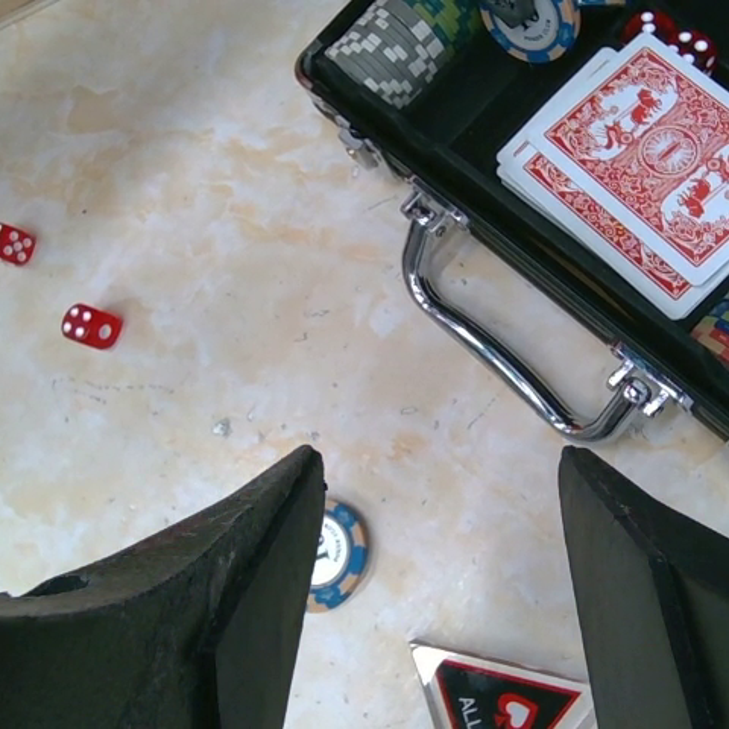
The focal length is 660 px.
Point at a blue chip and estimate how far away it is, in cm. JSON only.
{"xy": [337, 553], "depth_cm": 25.3}
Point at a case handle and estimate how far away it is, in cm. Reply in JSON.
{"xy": [501, 357], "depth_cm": 25.4}
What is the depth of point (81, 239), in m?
0.331
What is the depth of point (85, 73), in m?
0.359
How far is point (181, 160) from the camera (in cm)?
32.8
